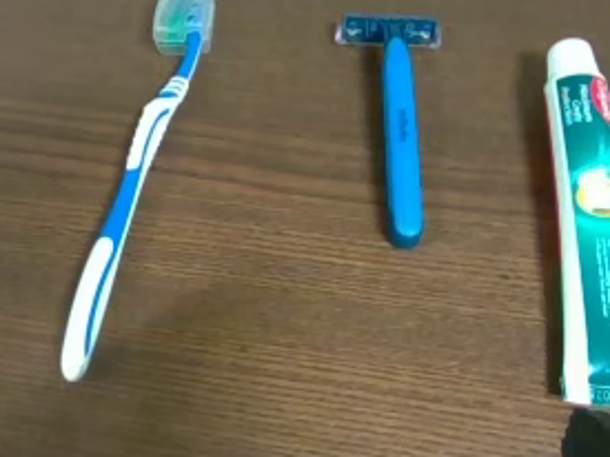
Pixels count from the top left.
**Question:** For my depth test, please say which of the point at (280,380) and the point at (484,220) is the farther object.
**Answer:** The point at (484,220).

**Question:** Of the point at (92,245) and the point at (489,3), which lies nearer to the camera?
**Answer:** The point at (92,245).

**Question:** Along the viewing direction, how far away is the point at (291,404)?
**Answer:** ~22.2 cm.

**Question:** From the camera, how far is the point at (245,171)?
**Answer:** ~27.2 cm.

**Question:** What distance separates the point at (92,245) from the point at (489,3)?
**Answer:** ~21.3 cm.

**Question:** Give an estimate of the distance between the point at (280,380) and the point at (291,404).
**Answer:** ~0.8 cm.

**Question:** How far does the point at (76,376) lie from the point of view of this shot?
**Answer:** ~21.8 cm.

